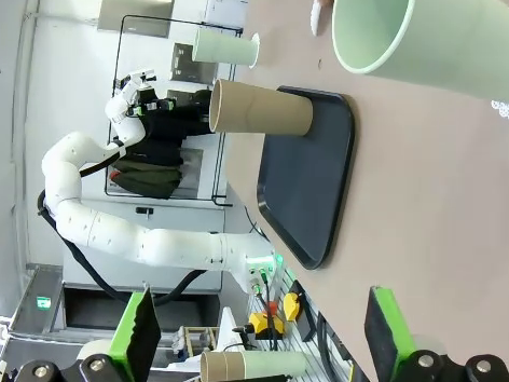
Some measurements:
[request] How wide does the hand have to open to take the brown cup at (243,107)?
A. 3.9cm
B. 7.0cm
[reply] B
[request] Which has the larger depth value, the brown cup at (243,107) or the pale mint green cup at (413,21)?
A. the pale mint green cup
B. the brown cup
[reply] B
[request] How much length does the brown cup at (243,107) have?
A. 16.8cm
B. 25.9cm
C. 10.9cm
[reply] A
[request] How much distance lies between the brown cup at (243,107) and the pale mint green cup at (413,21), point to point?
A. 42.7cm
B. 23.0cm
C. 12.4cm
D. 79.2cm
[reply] A
